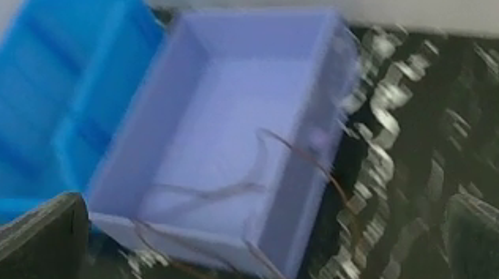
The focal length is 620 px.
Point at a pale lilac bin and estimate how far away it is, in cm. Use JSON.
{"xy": [236, 74], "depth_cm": 62.9}
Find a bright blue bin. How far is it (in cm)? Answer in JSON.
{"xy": [32, 134], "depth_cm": 64.8}
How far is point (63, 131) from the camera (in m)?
0.51
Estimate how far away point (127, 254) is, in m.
0.56
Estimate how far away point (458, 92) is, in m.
0.53
